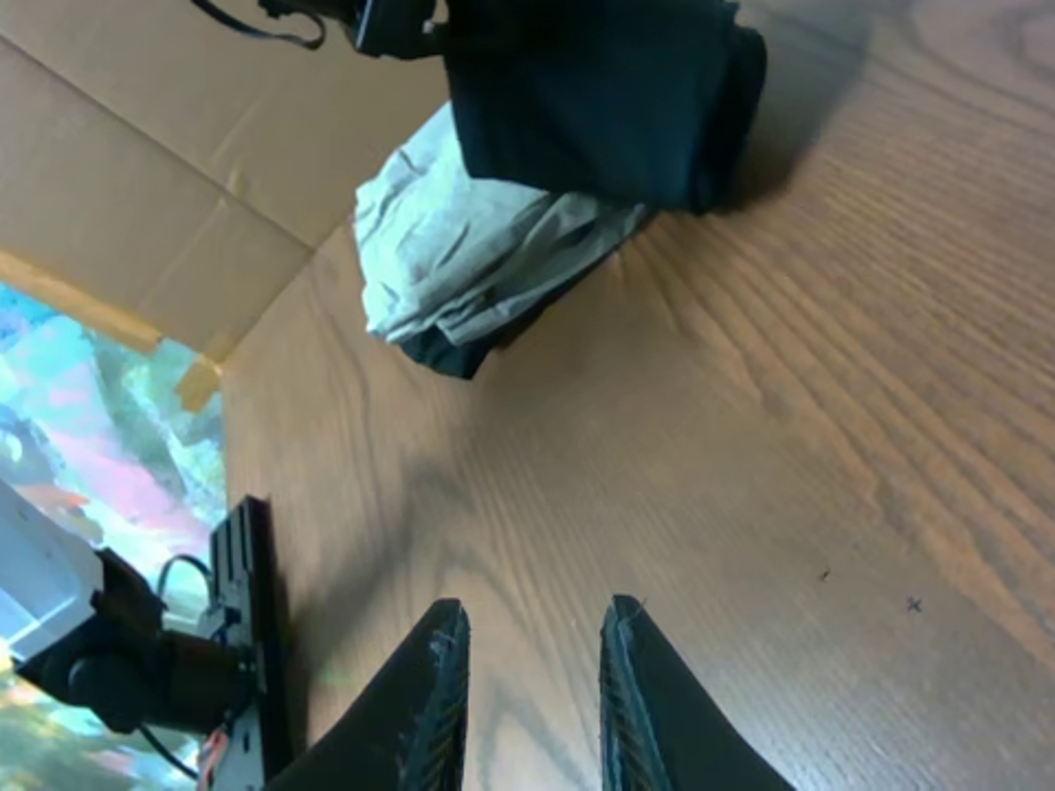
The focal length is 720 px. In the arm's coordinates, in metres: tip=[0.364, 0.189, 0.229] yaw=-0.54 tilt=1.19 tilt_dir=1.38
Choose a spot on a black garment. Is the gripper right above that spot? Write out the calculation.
Black garment: at (603, 86)
Going straight down, the gripper lands: below the picture
Offset right in the picture ≈ -0.059 m
Offset up in the picture ≈ 0.367 m
Picture right, in the arm's axes = (cos(yaw), sin(yaw)) = (cos(-0.54), sin(-0.54)) = (0.858, -0.514)
Picture up, in the arm's axes = (-sin(yaw), cos(yaw)) = (0.514, 0.858)
Move = offset right · picture right + offset up · picture up = -0.059 · (0.858, -0.514) + 0.367 · (0.514, 0.858) = (0.138, 0.345) m
Target = tip + move = (0.364, 0.189) + (0.138, 0.345) = (0.502, 0.534) m
Distance to move = √(0.138² + 0.345²) = 0.372 m
Lined up (within 0.02 m)? 0.372 ≥ 0.02, so no
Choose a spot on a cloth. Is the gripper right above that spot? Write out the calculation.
Cloth: at (471, 244)
Going straight down, the gripper lands: below the picture
Offset right in the picture ≈ -0.203 m
Offset up in the picture ≈ 0.363 m
Picture right, in the arm's axes = (cos(yaw), sin(yaw)) = (cos(-0.54), sin(-0.54)) = (0.858, -0.514)
Picture up, in the arm's axes = (-sin(yaw), cos(yaw)) = (0.514, 0.858)
Move = offset right · picture right + offset up · picture up = -0.203 · (0.858, -0.514) + 0.363 · (0.514, 0.858) = (0.012, 0.416) m
Target = tip + move = (0.364, 0.189) + (0.012, 0.416) = (0.376, 0.605) m
Distance to move = √(0.012² + 0.416²) = 0.416 m
Lined up (within 0.02 m)? 0.416 ≥ 0.02, so no
